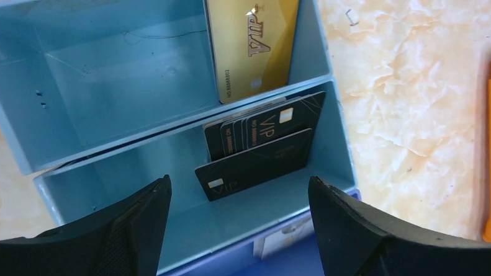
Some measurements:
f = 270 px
How far are you from the black card @ (259, 164)? Measure from the fingertips.
a: 7.6 centimeters
b: 3.3 centimeters
c: 2.1 centimeters
d: 5.0 centimeters
Answer: d: 5.0 centimeters
tcp to the gold card @ (251, 24) along the approach axis, how far
a: 35.3 centimeters
b: 7.9 centimeters
c: 3.7 centimeters
d: 16.7 centimeters
Answer: b: 7.9 centimeters
